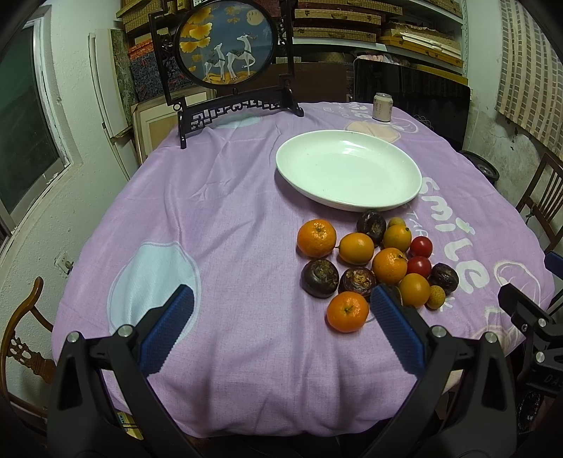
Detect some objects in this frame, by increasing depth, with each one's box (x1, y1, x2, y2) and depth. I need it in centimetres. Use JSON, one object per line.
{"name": "red cherry tomato", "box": [407, 256, 432, 278], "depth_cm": 20.0}
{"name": "red cherry tomato", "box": [410, 236, 433, 258], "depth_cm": 21.7}
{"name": "white oval plate", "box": [276, 130, 422, 212], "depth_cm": 36.5}
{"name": "beverage can", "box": [372, 93, 393, 122], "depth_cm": 55.3}
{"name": "black television", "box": [354, 58, 470, 151], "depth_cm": 102.6}

